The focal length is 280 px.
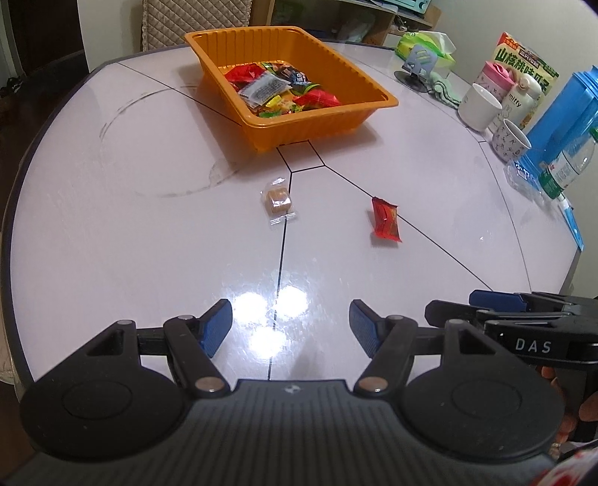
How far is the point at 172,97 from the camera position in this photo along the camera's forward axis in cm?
34.3

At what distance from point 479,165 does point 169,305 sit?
21.01 inches

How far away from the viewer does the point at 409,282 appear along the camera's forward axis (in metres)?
0.270

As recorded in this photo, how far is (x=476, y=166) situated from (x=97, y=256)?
576mm

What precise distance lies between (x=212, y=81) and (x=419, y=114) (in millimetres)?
373

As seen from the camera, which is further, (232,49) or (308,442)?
(232,49)

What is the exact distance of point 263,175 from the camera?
299mm

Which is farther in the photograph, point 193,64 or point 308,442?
point 193,64

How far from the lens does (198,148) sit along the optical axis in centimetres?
30.1

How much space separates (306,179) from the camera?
0.308 m

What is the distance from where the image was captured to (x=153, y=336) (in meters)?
0.085

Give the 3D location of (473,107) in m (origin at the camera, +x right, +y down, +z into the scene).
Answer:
(0.384, -0.274, 0.453)

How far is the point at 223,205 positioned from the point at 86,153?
0.668 feet

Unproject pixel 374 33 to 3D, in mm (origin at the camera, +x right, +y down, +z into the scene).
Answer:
(396, -981, 1044)

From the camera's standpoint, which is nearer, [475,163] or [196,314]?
[196,314]

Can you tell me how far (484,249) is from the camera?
1.050 feet

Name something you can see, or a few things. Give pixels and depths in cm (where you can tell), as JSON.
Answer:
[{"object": "water bottle", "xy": [570, 163]}, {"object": "blue jug", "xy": [561, 116]}, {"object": "white mug", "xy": [479, 106], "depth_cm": 44.0}, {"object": "pink-lidded bottle", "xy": [496, 74], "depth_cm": 43.6}, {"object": "red foil packet", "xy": [385, 223], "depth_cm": 27.5}, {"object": "patterned cup", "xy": [510, 140], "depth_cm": 41.8}]

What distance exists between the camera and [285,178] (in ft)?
0.994
